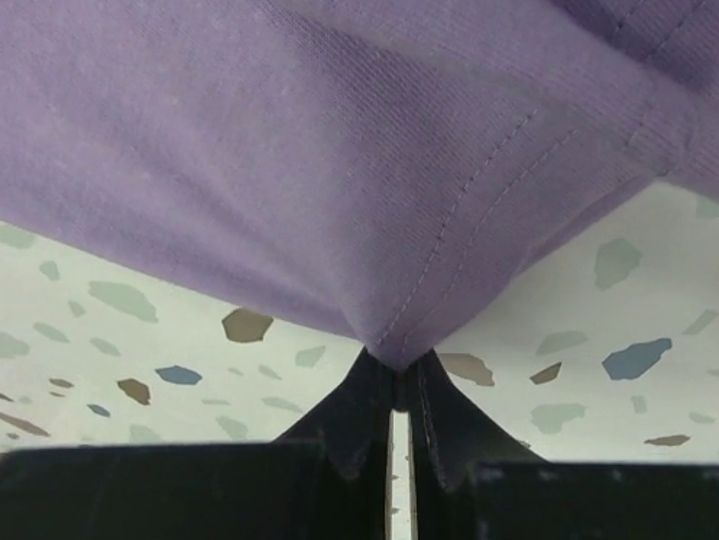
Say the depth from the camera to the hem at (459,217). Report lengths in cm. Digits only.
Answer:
11
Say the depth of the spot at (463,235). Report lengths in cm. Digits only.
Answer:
11
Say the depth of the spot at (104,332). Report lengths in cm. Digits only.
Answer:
18
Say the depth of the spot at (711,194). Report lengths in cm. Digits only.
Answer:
9
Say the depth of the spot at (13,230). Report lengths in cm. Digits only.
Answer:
14
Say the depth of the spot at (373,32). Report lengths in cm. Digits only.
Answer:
8
